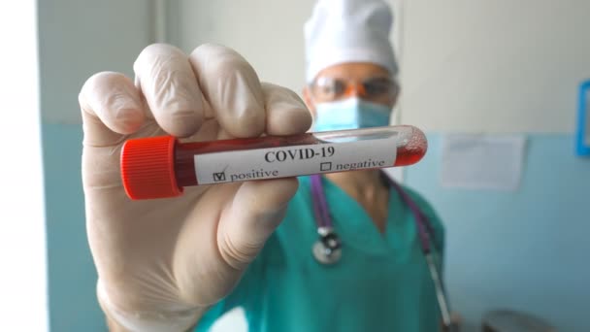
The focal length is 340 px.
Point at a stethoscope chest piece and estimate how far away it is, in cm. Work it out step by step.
Location: (327, 247)
Edges: (325, 227), (329, 264)
Size in pixels = √((329 − 325)² + (264 − 227)²) = 37 px
True size ≈ 5.4 cm
Depth = focal length × true size / size in pixels = 340 × 5.4 / 37 = 49.6 cm
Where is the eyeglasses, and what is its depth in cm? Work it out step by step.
Location: (353, 88)
Edges: (311, 88), (397, 88)
Size in pixels = 397 − 311 = 86 px
True size ≈ 15.3 cm
Depth = focal length × true size / size in pixels = 340 × 15.3 / 86 = 60.5 cm
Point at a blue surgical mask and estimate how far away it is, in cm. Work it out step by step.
Location: (350, 115)
Edges: (315, 116), (390, 113)
Size in pixels = √((390 − 315)² + (116 − 113)²) = 75 px
True size ≈ 12.7 cm
Depth = focal length × true size / size in pixels = 340 × 12.7 / 75 = 57.6 cm
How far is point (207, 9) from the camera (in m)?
0.530
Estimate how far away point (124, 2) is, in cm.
48.7
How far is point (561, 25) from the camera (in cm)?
75.9
